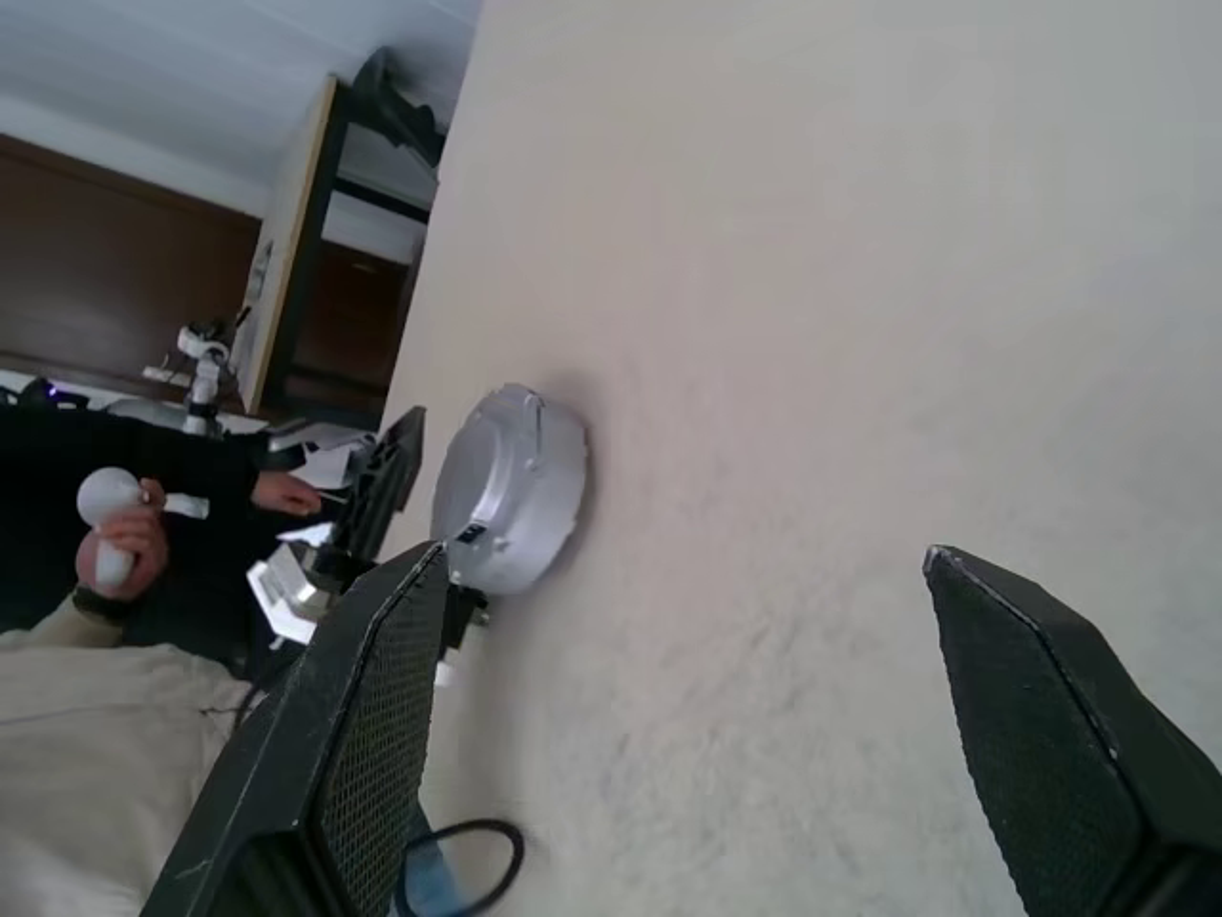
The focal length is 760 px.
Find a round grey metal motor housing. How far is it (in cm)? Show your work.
Position in the image: (506, 490)
Edges: (479, 591), (539, 395)
Apparent span = √((539 - 479)² + (591 - 395)²) = 205 px
Real span ≈ 9.2 cm
Depth = focal length × real span / apparent span = 760 × 9.2 / 205 = 34.1 cm
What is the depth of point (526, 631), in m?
0.334
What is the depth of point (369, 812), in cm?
7.1
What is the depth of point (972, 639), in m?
0.090
